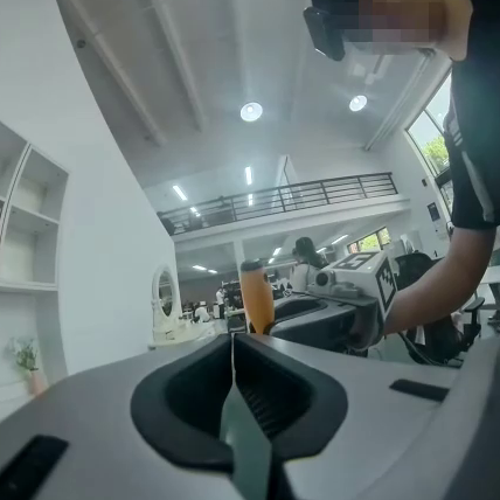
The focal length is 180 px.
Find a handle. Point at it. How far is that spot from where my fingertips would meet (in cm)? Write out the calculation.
Where the fingertips would meet: pixel (240, 331), depth: about 11.0 cm
Handle: pixel (256, 298), depth: about 14.8 cm
Ahead = object depth - fingertip depth = 14.8 - 11.0 = 3.8 cm
Right of the fingertips: about 1.7 cm
Down from the fingertips: about -1.2 cm
Straight-line distance = sqrt(ahead^2 + right^2 + down^2) = sqrt(3.8^2 + 1.7^2 + (-1.2)^2) = 4.3 cm
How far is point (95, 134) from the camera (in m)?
1.147
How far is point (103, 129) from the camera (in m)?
1.260
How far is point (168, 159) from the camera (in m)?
4.626
